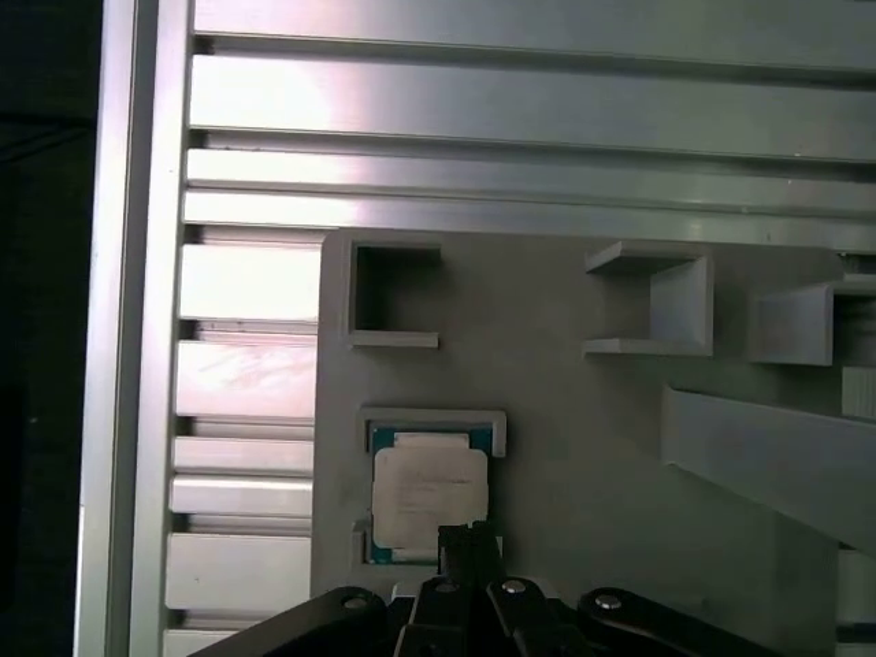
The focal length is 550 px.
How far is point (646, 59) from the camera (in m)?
0.231
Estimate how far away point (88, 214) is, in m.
1.049
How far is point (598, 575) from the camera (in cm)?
22.2
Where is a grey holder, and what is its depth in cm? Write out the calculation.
Position in the image: (676, 273)
Opposite edges: (648, 353), (650, 242)
Span in the image = sqrt((650 - 648)^2 + (353 - 242)^2) = 111 px
Actual span ≈ 3.8 cm
Distance from the camera = focal length * actual span / span in the image = 550 * 3.8 / 111 = 18.8 cm
